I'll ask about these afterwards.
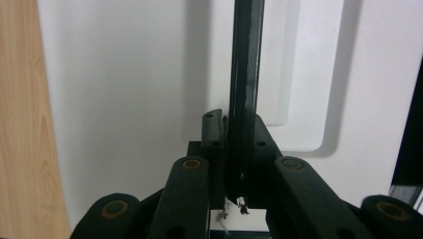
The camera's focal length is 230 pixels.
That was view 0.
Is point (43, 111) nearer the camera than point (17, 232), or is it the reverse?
point (43, 111)
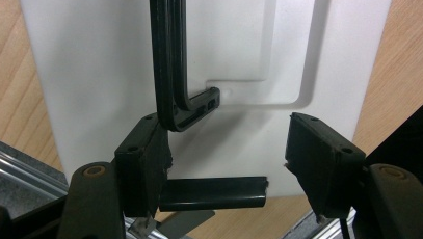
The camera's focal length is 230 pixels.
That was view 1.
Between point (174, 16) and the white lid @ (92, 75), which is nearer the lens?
point (174, 16)
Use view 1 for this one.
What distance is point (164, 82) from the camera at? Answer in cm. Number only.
6.6
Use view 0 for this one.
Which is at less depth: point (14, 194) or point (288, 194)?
point (288, 194)
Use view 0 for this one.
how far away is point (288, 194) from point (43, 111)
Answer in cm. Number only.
37.9
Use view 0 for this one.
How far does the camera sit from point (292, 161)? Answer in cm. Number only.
7.7
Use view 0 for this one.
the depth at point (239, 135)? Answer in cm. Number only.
8.0
